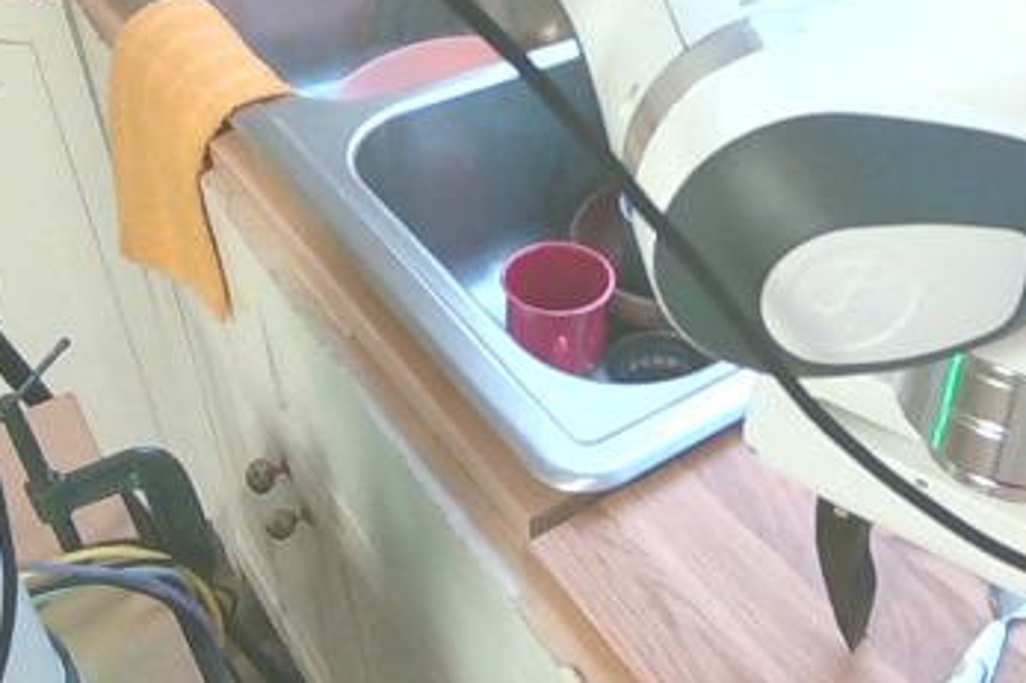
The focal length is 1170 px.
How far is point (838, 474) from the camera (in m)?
0.456
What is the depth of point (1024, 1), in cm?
28.9
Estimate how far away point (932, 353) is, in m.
0.310
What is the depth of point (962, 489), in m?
0.419
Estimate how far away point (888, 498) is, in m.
0.444
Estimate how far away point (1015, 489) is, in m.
0.390
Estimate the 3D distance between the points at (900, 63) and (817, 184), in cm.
3.9
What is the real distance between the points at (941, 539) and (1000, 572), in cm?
2.3
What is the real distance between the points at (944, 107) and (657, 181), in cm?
7.5
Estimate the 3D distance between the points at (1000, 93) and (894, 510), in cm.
20.9
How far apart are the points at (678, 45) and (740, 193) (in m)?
0.065
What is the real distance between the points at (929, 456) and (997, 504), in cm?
2.8
